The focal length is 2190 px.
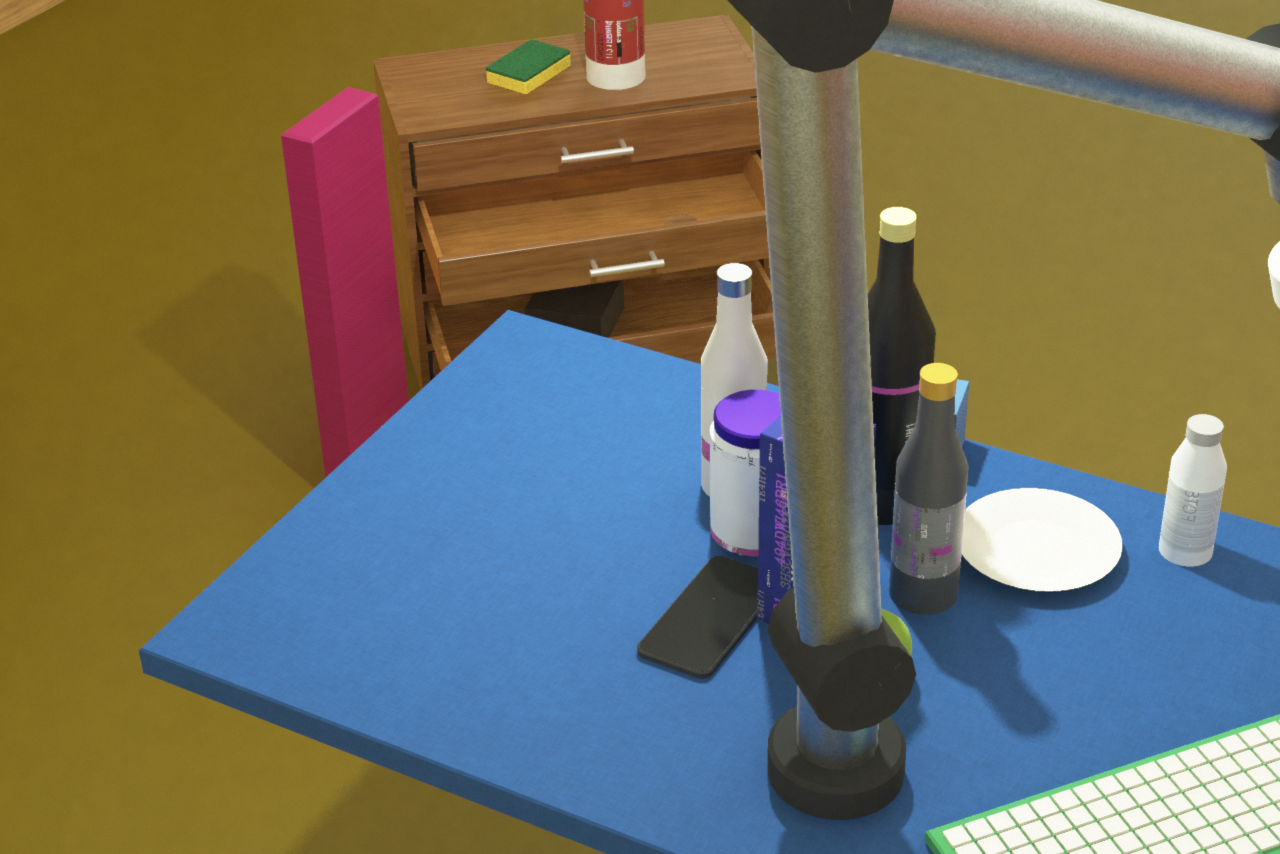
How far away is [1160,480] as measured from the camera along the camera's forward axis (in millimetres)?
3185

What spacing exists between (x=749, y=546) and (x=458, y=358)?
1.438 feet

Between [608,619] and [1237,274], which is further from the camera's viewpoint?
[1237,274]

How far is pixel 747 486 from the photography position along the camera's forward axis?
190.4 centimetres

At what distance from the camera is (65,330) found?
3.58 meters

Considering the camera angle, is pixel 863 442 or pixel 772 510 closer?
pixel 863 442

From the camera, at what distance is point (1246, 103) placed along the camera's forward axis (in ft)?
4.84

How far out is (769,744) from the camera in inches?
67.53

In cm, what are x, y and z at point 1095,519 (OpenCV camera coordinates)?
(41.0, 8.3, 197.0)

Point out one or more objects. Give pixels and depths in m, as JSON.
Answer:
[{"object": "bottle", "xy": [1194, 494], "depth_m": 1.888}, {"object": "plate", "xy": [1040, 539], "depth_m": 1.962}]

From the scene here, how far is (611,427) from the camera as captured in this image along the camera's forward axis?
6.969 ft

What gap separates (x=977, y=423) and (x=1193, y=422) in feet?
4.71

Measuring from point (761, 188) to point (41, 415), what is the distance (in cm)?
116.2

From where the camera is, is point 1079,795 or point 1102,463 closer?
point 1079,795

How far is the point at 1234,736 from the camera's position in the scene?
1.73 meters

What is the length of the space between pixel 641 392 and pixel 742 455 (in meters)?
0.30

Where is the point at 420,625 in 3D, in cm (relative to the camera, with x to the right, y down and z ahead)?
(-19.0, 17.1, 189.0)

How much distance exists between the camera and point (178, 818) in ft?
8.77
